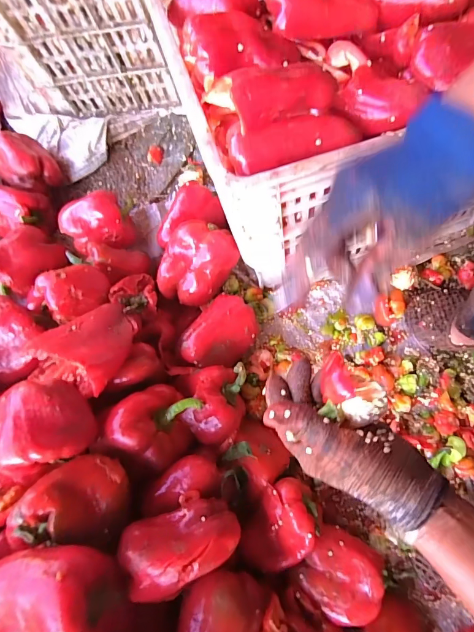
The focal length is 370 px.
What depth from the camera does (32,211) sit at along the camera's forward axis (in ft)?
2.100

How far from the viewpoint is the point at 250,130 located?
32.6 cm

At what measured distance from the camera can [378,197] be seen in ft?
0.703

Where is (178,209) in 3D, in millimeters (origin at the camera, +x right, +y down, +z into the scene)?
(-78, -161, 575)

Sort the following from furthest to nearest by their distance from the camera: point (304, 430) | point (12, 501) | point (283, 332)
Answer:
point (283, 332)
point (12, 501)
point (304, 430)

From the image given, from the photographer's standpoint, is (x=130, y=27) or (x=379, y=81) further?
(x=130, y=27)

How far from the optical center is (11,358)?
51.0cm

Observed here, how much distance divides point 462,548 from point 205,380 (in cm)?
31.9

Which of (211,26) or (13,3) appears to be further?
(13,3)

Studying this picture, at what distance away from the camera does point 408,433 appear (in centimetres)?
48.8

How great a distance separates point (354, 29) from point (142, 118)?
0.475 meters

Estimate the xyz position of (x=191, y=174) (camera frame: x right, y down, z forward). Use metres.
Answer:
(-0.069, -0.249, 0.664)

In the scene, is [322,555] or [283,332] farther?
[283,332]

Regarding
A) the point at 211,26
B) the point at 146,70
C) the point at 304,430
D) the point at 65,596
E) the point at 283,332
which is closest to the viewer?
the point at 304,430

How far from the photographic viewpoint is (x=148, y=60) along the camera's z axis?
2.206ft

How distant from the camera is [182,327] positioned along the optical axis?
58.4 cm

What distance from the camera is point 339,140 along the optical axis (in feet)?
1.134

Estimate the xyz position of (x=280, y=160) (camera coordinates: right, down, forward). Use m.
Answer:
(0.047, -0.148, 0.348)

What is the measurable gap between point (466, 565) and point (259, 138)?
365 mm

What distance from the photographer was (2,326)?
0.499m

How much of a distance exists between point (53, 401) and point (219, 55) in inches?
14.86

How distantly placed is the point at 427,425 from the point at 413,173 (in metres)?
0.402

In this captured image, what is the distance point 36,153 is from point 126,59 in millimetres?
224
